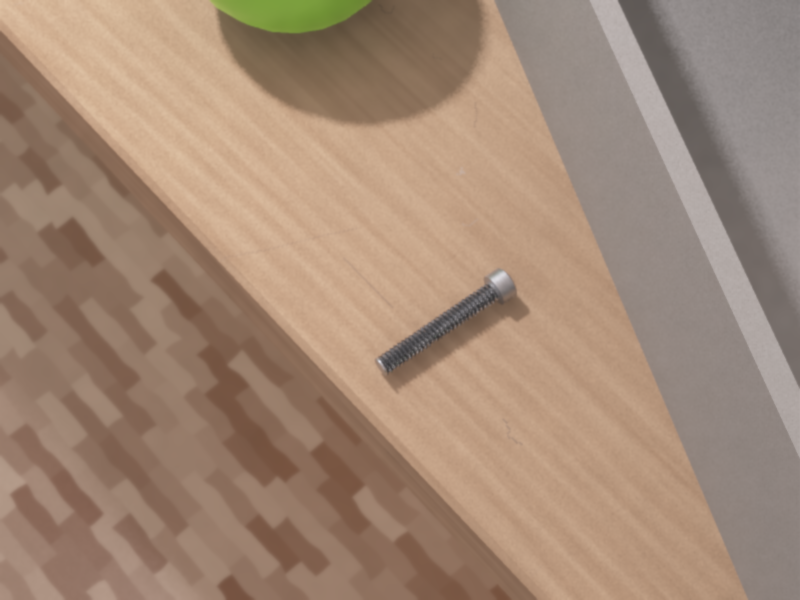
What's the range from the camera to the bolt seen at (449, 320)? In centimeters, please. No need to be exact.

The depth is 37 cm.

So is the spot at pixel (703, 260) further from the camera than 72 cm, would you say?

no

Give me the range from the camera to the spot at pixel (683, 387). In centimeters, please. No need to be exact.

Estimated at 35 cm.

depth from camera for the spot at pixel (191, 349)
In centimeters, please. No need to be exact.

114 cm, roughly.

